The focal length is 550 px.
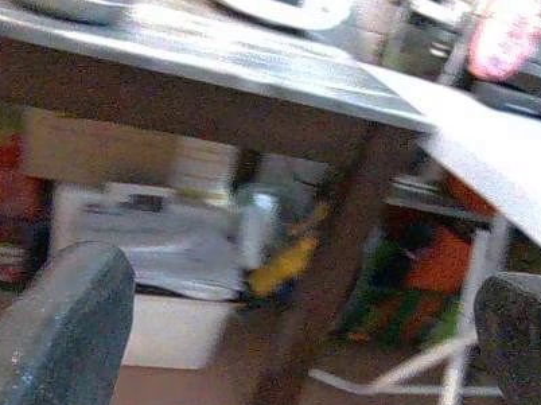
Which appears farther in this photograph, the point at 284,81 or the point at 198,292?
the point at 198,292

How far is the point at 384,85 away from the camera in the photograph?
0.826 metres

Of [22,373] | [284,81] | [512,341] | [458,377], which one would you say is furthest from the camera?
[458,377]

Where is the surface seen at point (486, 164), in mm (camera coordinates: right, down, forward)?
(260, -45, 659)

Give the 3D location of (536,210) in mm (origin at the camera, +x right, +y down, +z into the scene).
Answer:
(282, 9, 576)

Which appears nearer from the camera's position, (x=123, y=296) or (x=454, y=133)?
(x=123, y=296)

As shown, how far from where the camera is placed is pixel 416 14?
117.6 centimetres

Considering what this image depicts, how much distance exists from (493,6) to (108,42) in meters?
0.733

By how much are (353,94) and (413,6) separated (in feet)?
1.763

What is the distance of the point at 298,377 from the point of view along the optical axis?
945mm

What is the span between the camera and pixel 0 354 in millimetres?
63

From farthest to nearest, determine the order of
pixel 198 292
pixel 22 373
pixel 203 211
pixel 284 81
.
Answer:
pixel 203 211, pixel 198 292, pixel 284 81, pixel 22 373

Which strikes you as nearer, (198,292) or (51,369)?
(51,369)

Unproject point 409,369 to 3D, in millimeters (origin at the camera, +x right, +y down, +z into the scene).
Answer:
(251, 300, 961)

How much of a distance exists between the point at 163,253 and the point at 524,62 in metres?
0.803

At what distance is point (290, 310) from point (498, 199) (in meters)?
0.416

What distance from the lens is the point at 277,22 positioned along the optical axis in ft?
3.167

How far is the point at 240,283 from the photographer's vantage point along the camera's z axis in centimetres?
105.8

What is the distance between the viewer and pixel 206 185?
1254 millimetres

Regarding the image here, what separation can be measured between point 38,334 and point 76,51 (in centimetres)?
54.3

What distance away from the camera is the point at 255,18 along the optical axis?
3.136 ft

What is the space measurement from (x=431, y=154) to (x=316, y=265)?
0.247 m

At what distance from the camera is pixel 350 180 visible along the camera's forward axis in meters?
0.768
